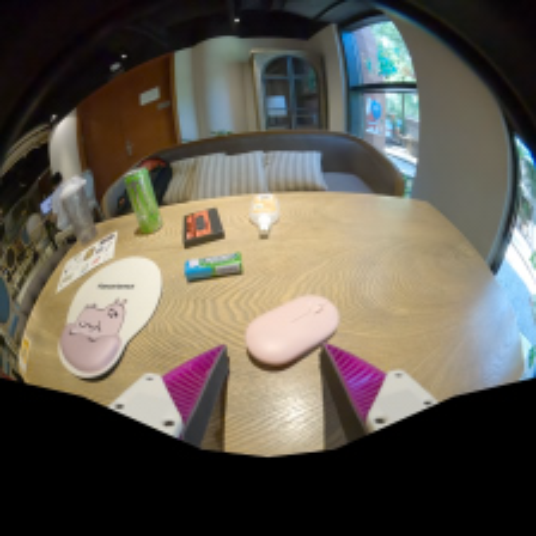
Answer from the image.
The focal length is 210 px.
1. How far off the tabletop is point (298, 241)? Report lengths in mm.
It's 0 mm up.
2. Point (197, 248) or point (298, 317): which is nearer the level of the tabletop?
It's point (197, 248).
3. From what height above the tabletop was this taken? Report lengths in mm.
The camera is at 199 mm.
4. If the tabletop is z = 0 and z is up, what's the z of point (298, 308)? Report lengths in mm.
Its height is 20 mm.
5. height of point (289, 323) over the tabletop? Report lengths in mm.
Its height is 21 mm.
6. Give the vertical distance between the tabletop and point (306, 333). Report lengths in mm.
Its height is 18 mm.
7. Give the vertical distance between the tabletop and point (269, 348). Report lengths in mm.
Its height is 20 mm.
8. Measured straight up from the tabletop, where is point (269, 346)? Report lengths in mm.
It's 21 mm up.
